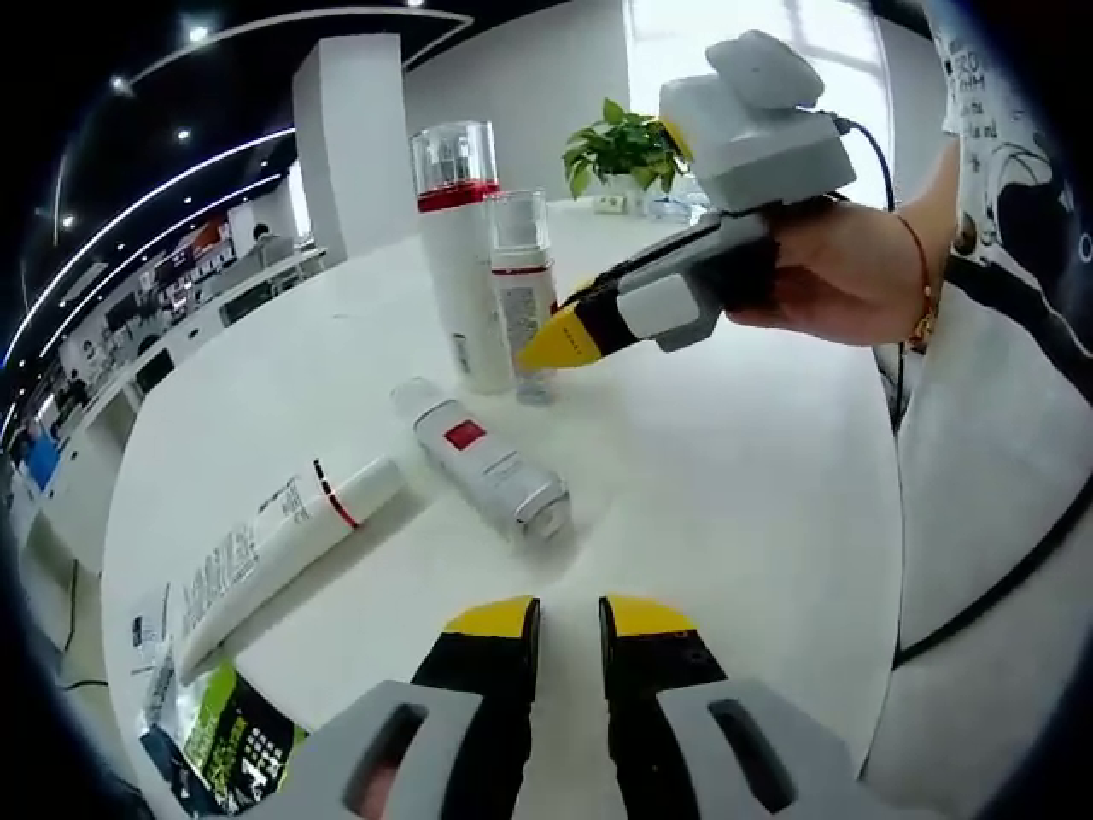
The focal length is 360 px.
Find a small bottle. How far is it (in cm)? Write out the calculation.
Location: (485, 458)
Opposite edges: (454, 486), (503, 437)
Span in the image = √((503 - 454)² + (486 - 437)²) = 69 px
Real span ≈ 2.9 cm
Distance from the camera = focal length · real span / span in the image = 360 · 2.9 / 69 = 15.1 cm
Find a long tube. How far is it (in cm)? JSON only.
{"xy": [282, 544], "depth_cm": 11.6}
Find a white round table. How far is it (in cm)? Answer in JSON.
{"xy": [752, 496], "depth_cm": 15.2}
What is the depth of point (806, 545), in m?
0.13
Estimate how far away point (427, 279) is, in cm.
47.6
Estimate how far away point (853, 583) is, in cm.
10.8
